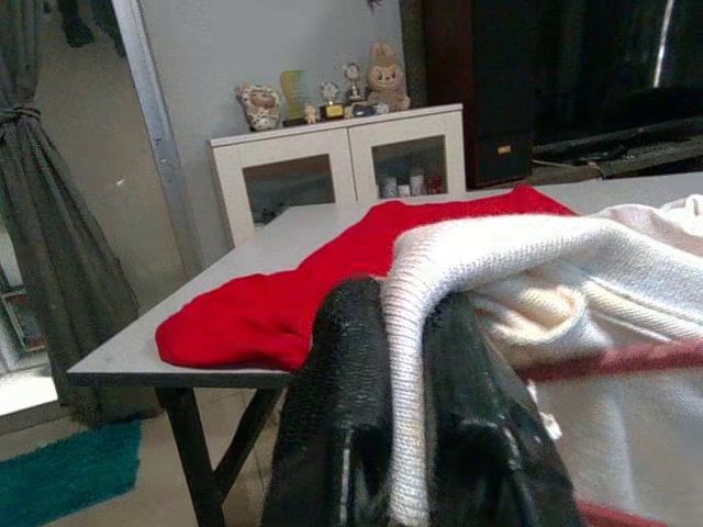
Give me the difference in range between the spot at (17, 35) and the spot at (427, 367), the first being farther. About 1.030 m.
Give me the difference in range between the dark curtain at (55, 276) and the spot at (151, 311), the first being farther. About 0.653 m.
Give me the difference in range between the spot at (578, 334) and the spot at (437, 379), the first being farther. About 0.036 m.
